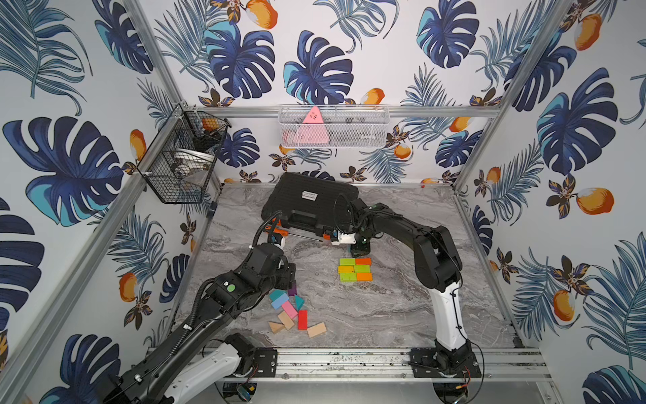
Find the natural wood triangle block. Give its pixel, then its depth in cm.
(275, 327), 81.1 cm
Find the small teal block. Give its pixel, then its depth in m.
(299, 303), 0.861 m
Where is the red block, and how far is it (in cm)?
(302, 314), 84.5 cm
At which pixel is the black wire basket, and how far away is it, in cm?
(179, 166), 84.8 cm
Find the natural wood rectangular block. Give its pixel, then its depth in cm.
(313, 330), 81.5 cm
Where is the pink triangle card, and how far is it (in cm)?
(313, 126), 94.0 cm
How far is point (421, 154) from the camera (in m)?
1.140
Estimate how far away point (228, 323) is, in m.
0.493
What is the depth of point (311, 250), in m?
1.013
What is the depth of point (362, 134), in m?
0.969
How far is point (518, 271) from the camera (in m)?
0.876
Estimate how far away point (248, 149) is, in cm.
112.6
